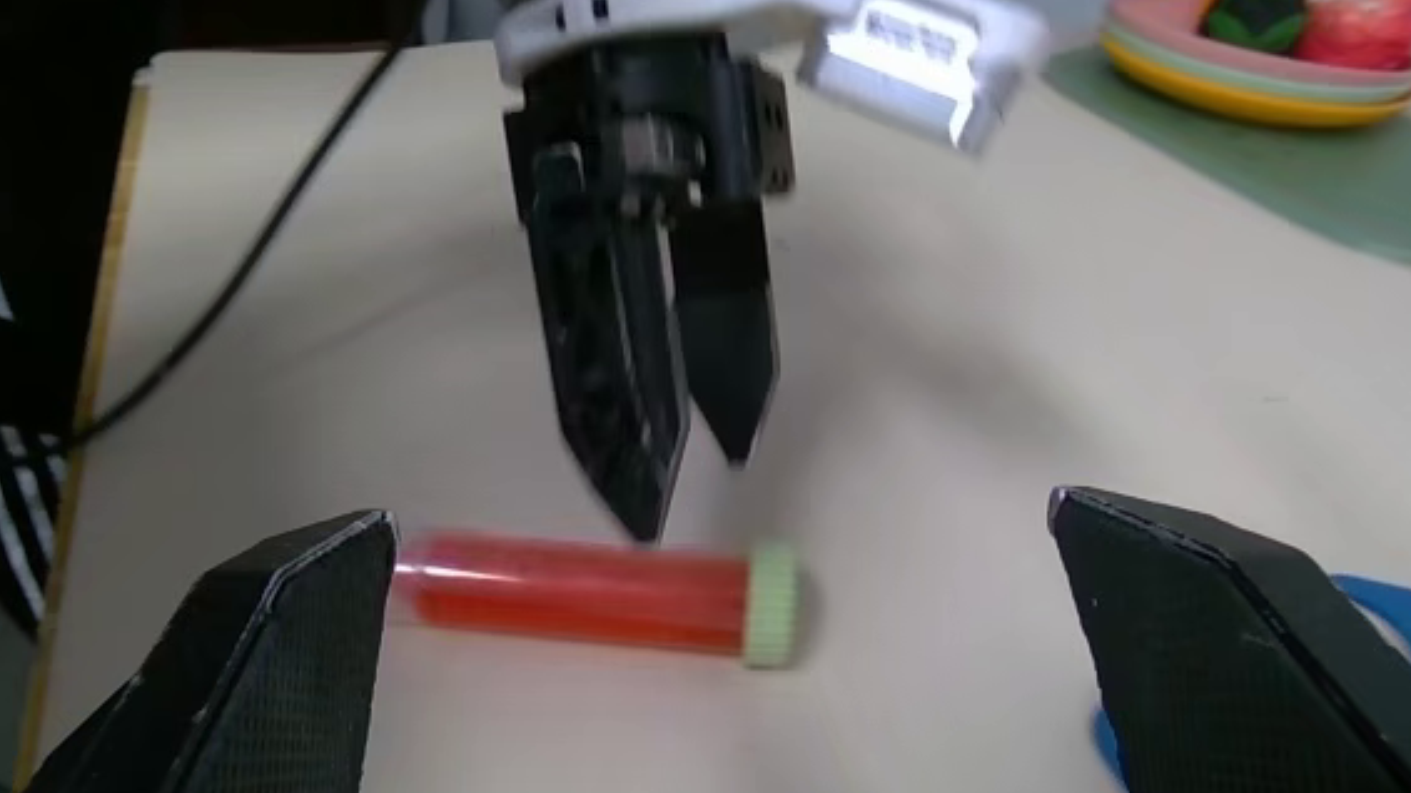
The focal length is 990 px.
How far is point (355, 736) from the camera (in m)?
0.085
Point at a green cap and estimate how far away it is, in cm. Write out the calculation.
Pixel: (776, 577)
Opposite edges: (768, 667), (775, 545)
Size in the image = sqrt((775 - 768)^2 + (667 - 545)^2) = 122 px
Real size ≈ 3.2 cm
Distance = focal length * real size / size in the image = 990 * 3.2 / 122 = 26.0 cm
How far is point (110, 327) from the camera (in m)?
0.383
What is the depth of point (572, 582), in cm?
25.8
